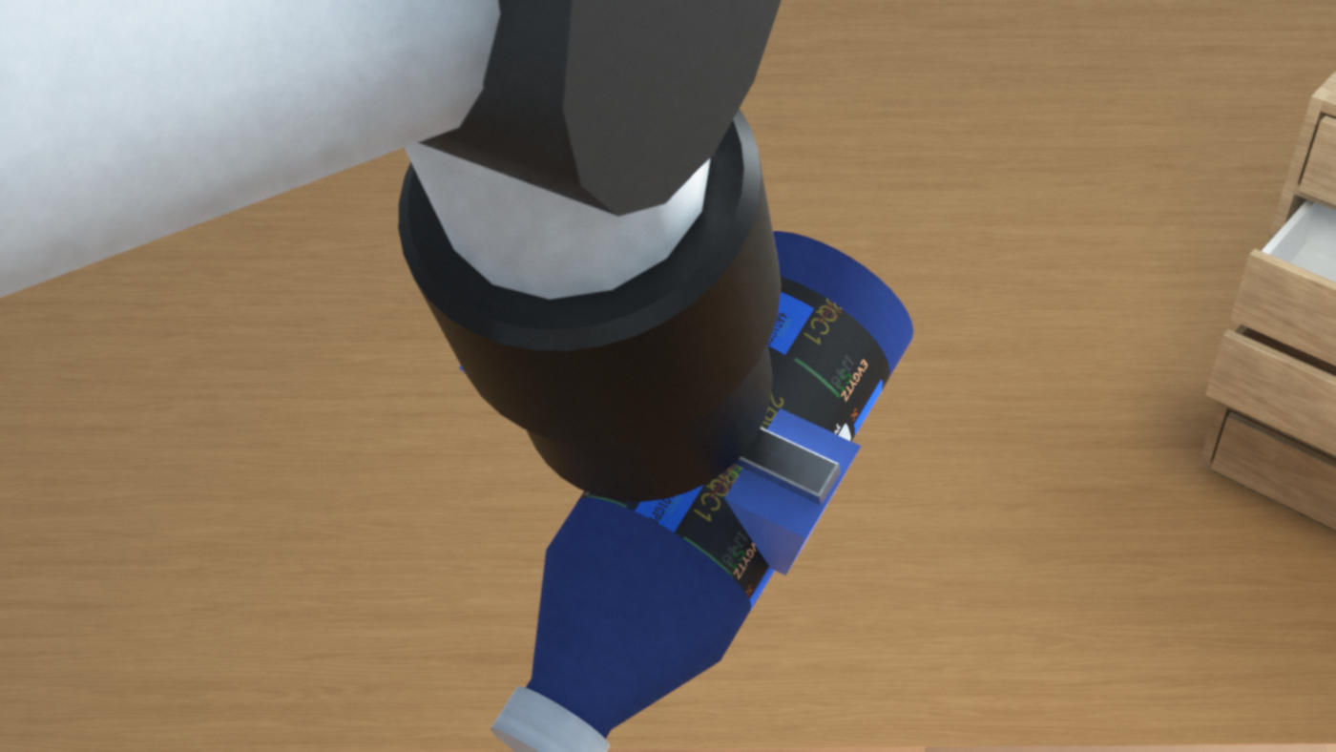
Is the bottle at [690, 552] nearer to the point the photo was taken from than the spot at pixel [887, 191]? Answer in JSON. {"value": true}
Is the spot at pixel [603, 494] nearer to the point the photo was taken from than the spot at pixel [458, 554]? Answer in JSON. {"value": true}
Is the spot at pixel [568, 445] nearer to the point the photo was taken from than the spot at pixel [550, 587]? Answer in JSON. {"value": true}
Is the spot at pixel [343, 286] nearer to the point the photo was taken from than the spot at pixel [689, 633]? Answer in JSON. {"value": false}
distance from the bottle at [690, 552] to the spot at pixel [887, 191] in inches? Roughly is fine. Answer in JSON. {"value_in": 83}
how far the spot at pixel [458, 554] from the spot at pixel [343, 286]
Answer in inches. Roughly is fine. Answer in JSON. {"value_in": 21}
